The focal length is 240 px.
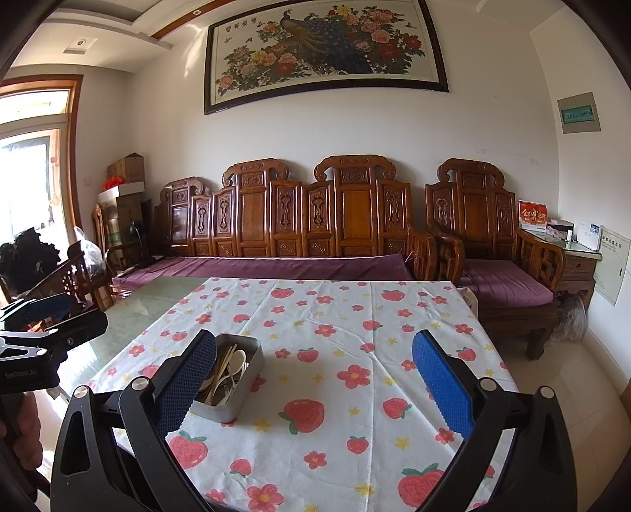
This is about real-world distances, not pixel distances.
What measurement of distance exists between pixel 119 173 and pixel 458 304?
8.666ft

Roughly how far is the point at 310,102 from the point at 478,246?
1.473m

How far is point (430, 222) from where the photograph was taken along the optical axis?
1388 millimetres

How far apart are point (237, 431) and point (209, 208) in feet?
5.553

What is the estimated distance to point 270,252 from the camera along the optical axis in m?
1.635

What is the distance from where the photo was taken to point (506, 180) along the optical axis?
1237 millimetres

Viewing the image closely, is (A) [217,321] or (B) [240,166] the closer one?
(A) [217,321]

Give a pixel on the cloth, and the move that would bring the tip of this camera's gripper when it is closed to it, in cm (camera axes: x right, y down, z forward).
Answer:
(335, 315), offset (6.2, 10.8, 56.8)

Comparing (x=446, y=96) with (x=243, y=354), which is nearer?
(x=243, y=354)

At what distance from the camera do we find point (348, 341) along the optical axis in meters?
0.580

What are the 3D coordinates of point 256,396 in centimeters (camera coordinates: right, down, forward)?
(-11.5, 25.8, 42.3)

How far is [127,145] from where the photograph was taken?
1763 millimetres

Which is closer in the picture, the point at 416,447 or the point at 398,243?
the point at 416,447

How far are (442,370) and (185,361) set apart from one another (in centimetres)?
10.6

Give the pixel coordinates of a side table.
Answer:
(572, 252)

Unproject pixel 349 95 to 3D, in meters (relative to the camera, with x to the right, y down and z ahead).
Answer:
(0.235, -1.132, 1.316)

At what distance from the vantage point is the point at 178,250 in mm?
1816

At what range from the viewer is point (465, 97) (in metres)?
1.120

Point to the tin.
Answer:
[231,380]

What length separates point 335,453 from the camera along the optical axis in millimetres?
299
